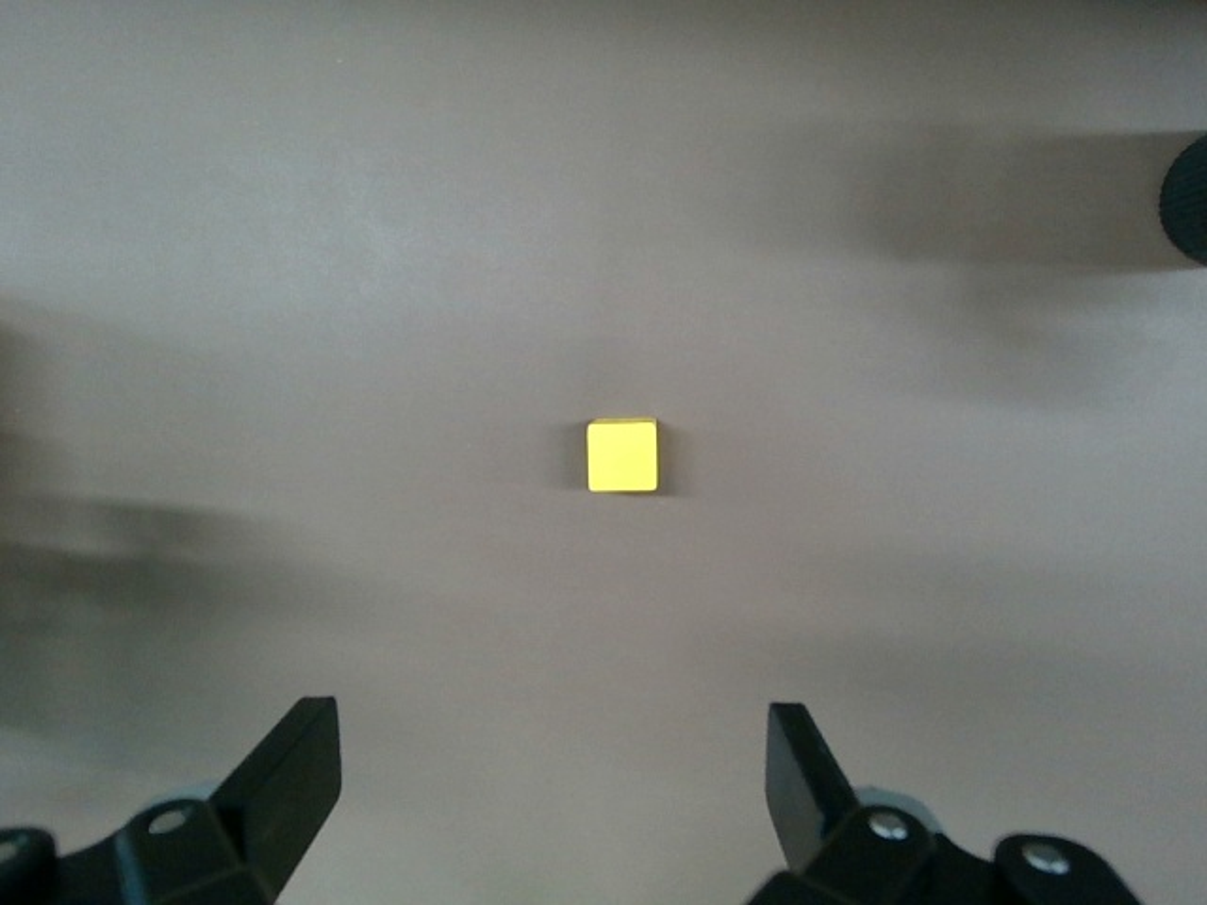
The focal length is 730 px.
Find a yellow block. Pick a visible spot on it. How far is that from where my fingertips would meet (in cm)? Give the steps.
Where the fingertips would meet: at (560, 721), depth ≈ 16.4 cm
Yellow block: at (623, 444), depth ≈ 53.1 cm
Forward = object depth − fingertip depth = 53.1 − 16.4 = 36.7 cm
Right of the fingertips ≈ 2.2 cm
Down from the fingertips ≈ -6.8 cm
Straight-line distance = √(forward² + right² + down²) = √(36.7² + 2.2² + (-6.8)²) = 37.4 cm
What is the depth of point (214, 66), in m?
0.57
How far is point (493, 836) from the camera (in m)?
0.64
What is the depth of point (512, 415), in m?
0.58
